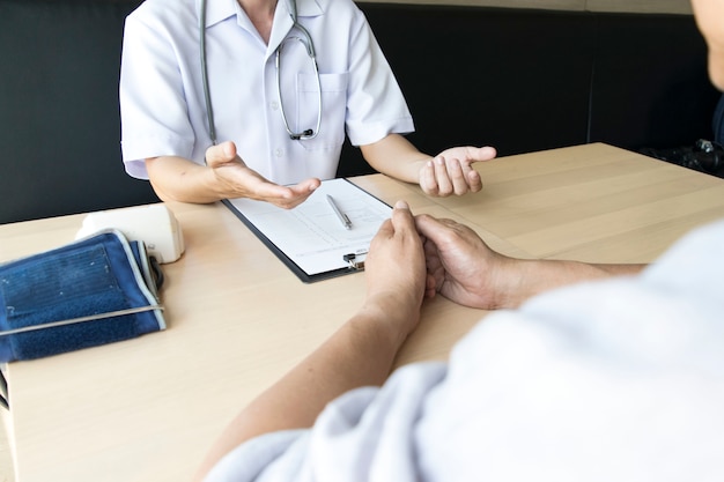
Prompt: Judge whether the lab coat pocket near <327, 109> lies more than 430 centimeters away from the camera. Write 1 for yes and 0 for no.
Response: 0

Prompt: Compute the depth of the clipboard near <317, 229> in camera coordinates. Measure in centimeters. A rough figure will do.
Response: 134 centimeters

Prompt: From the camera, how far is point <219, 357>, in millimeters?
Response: 1061 millimeters

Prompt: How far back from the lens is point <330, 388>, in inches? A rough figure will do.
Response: 37 inches

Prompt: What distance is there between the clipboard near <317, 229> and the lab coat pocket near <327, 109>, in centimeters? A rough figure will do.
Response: 50 centimeters

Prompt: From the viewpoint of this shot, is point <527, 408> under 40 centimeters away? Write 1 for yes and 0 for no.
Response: 0

